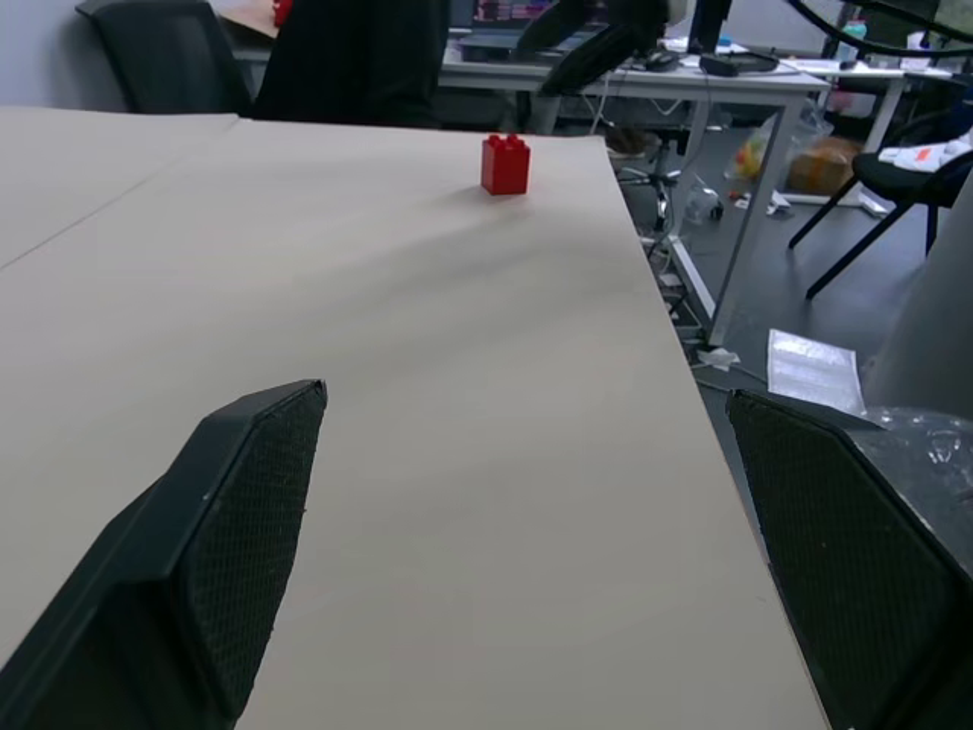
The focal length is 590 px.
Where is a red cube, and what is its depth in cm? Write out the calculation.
Location: (505, 163)
Edge pixels: (505, 134), (505, 195)
Span in pixels = 195 - 134 = 61 px
True span ~ 5.2 cm
Distance from the camera = focal length * true span / span in pixels = 590 * 5.2 / 61 = 50.3 cm
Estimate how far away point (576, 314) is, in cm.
34.6
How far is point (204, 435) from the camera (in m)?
0.073
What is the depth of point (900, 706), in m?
0.061
